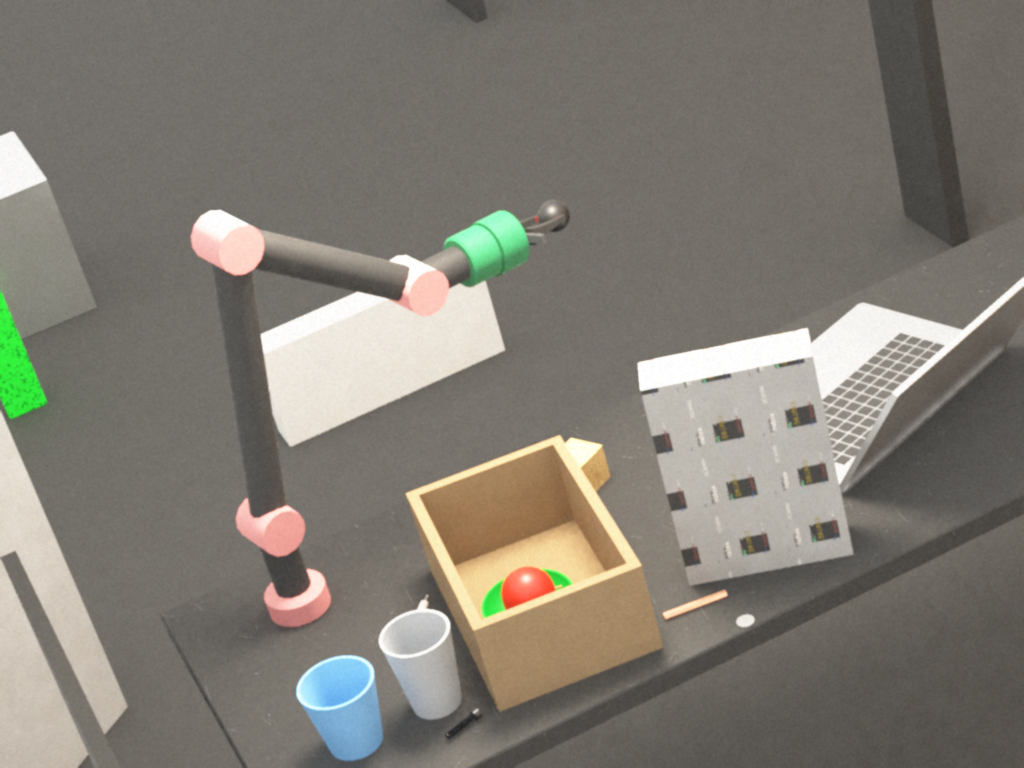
In the actual world, the box seen at <746, 457> is how far from the point at <870, 410>?
1: 0.19 m 2: 0.61 m 3: 0.34 m
3
What is the Euclidean distance between the point at <309, 131> and the point at <558, 411>?
1: 1.49 m 2: 0.63 m 3: 0.97 m
1
Measure the bolt seen at <464, 723> to the cup seen at <343, 706>, straight line.
1: 0.14 m 2: 0.08 m 3: 0.05 m
1
